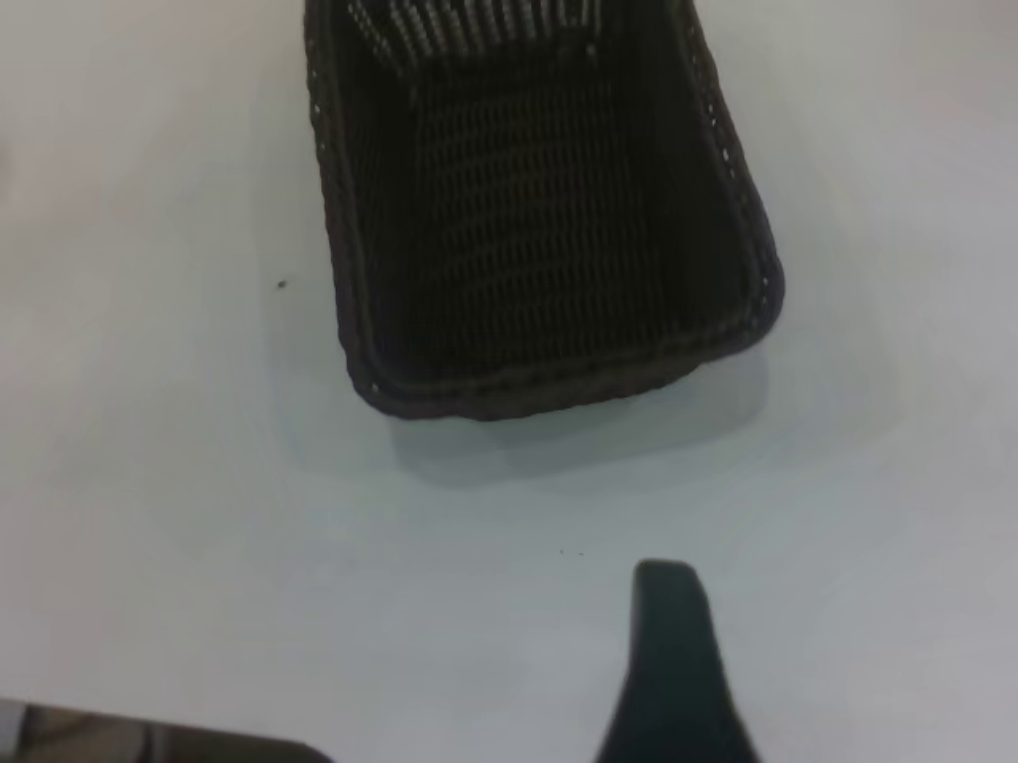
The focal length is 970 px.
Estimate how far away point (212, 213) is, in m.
0.58
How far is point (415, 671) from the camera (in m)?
0.46
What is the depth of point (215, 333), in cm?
54.9
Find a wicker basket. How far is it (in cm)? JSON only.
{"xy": [543, 223], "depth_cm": 55.6}
